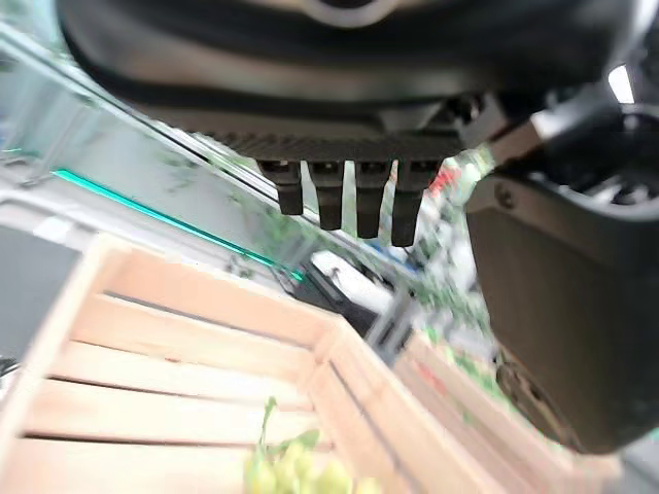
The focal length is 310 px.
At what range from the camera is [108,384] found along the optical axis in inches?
12.34

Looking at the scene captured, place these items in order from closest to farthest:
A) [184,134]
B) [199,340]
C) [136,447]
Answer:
[136,447]
[199,340]
[184,134]

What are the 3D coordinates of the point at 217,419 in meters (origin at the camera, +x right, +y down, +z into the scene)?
(-0.139, 0.177, 0.343)

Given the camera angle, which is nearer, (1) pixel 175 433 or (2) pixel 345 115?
(2) pixel 345 115

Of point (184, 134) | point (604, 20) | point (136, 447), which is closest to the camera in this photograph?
point (604, 20)

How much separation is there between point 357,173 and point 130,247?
0.33 m

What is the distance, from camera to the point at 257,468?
28.9 centimetres

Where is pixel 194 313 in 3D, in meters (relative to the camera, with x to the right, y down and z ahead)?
(-0.188, 0.070, 0.390)

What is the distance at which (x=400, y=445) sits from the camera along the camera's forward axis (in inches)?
14.39

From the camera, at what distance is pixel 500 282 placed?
7.8 cm

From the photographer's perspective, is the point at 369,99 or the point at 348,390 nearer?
the point at 369,99

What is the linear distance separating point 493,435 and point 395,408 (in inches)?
12.89

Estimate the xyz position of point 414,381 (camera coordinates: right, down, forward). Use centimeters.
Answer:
(16.0, 29.1, 73.6)

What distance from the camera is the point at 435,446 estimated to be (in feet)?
1.11

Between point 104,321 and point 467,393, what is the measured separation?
632mm

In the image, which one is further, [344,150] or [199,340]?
[199,340]

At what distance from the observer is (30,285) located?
0.37 metres

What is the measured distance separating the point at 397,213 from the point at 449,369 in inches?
25.50

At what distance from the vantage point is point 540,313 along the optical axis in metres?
0.07

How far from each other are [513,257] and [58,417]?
362 millimetres

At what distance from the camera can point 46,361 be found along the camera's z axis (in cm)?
19.6

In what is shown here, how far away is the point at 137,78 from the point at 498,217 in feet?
0.23

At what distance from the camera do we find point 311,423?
419 millimetres
